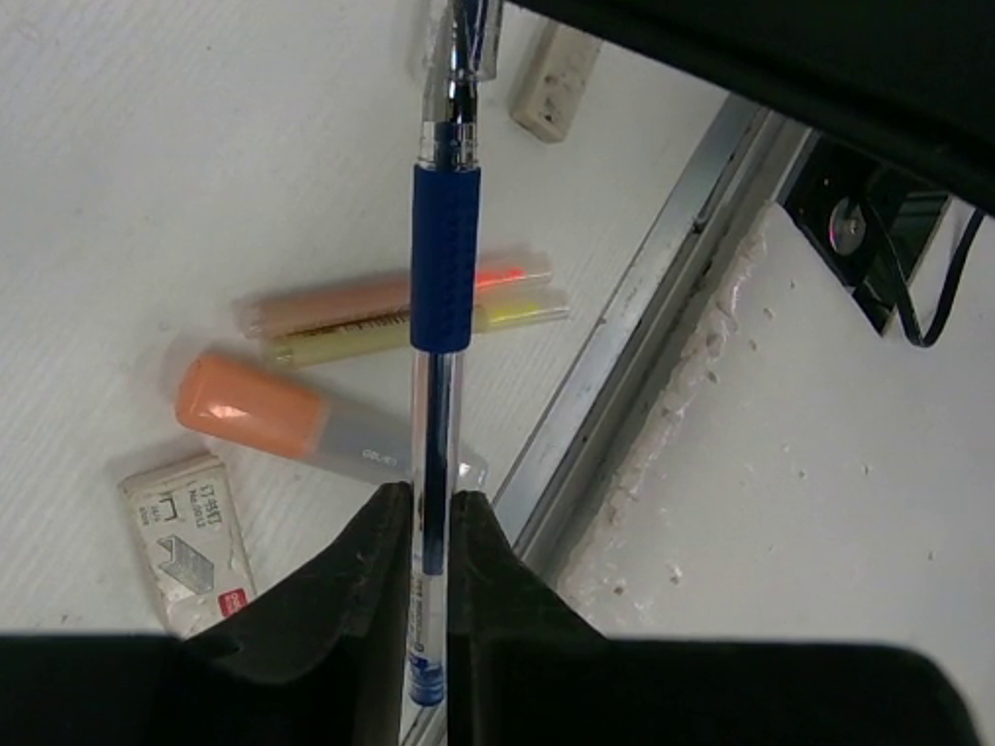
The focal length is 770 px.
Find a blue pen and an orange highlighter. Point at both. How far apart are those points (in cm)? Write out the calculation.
Blue pen: pixel (446, 173), depth ~ 11.0 cm
Orange highlighter: pixel (250, 405), depth ~ 23.6 cm
Offset in the image plane ~ 7.0 cm
Depth offset = 23.6 - 11.0 = 12.6 cm
Total distance = sqrt(offset in the image plane**2 + depth offset**2) = sqrt(7.0**2 + 12.6**2) = 14.4 cm
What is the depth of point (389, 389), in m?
0.28
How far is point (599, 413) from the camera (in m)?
0.34
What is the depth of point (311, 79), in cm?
24.5
